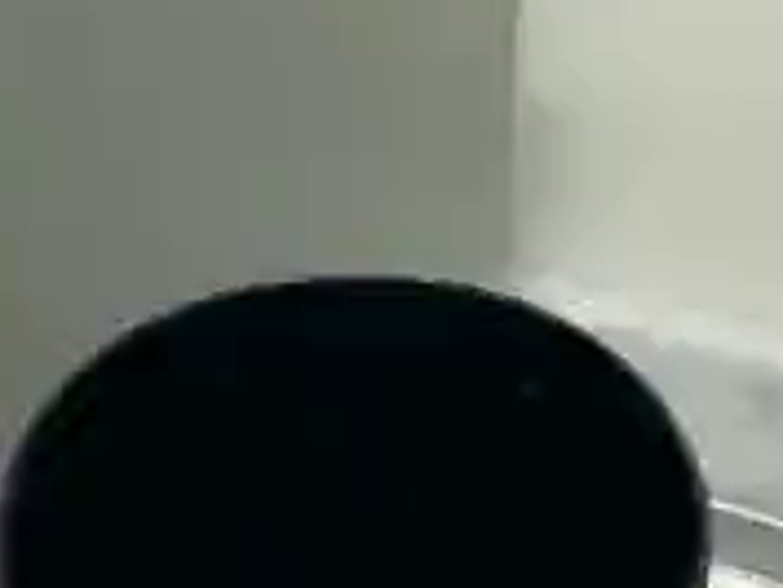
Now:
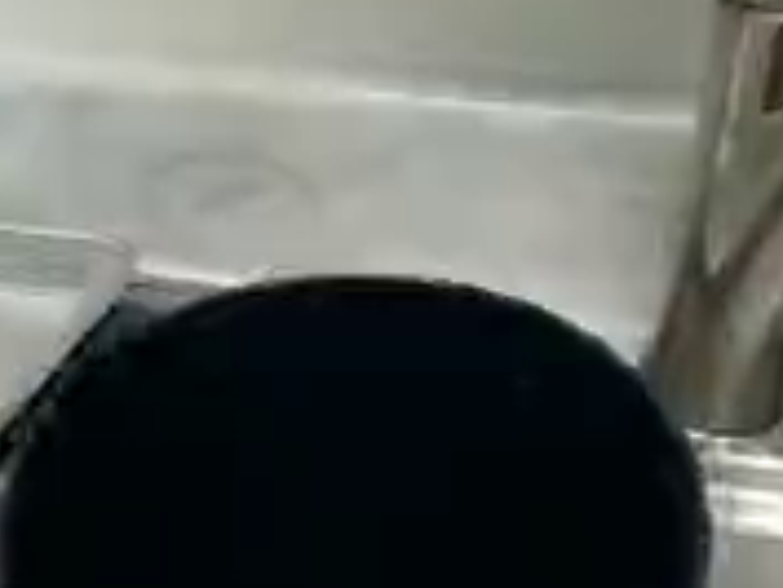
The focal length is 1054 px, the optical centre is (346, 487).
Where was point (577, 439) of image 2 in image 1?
moved
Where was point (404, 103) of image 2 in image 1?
out of view
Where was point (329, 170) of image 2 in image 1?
out of view
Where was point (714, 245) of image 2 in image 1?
out of view
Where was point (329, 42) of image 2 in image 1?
out of view
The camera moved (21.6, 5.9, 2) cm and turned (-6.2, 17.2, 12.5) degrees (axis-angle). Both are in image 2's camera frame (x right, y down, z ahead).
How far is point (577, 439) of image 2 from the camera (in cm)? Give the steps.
Same point in image 1: it moved, so can't triangulate
Depth by eye ~ 14.1 cm
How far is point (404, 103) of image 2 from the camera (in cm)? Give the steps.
Same point in image 1: out of view, so can't triangulate
Depth by eye ~ 44.2 cm
